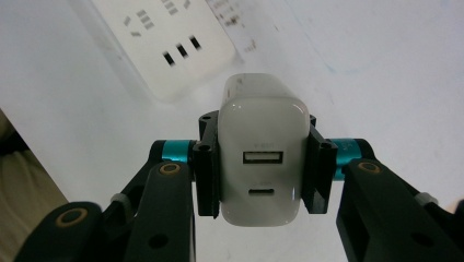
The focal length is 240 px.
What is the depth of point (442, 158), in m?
0.278
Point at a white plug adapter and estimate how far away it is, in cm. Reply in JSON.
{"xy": [263, 121], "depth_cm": 8.5}
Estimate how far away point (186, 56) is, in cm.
21.6
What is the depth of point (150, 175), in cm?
7.2
